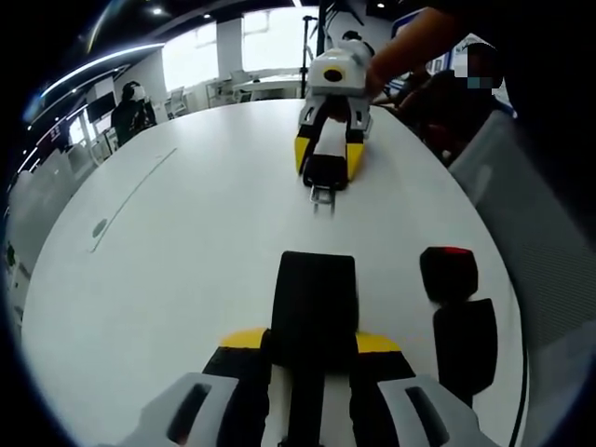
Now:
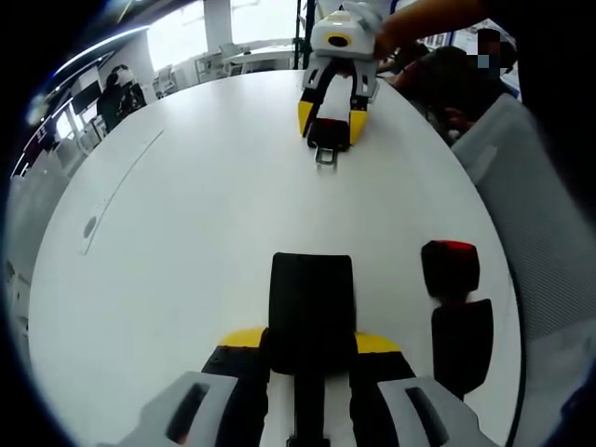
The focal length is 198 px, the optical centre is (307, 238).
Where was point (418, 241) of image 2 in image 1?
[416, 251]
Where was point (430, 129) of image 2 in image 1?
[426, 153]
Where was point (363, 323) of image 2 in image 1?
[365, 324]
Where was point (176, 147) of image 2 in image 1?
[186, 165]
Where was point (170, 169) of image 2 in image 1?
[181, 183]
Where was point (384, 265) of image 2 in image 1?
[383, 272]
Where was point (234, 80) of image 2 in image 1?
[242, 107]
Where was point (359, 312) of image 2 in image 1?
[361, 315]
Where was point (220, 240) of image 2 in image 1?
[226, 248]
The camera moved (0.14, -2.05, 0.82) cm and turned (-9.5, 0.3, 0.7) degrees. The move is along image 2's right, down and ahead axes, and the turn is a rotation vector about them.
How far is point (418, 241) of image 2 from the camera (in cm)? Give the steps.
Match in image 1: (416, 251)
Lens distortion: too large to triangulate
Depth ≈ 16.5 cm
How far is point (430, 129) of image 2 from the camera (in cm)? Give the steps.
Match in image 1: (426, 153)
Lens distortion: too large to triangulate
Depth ≈ 29.2 cm
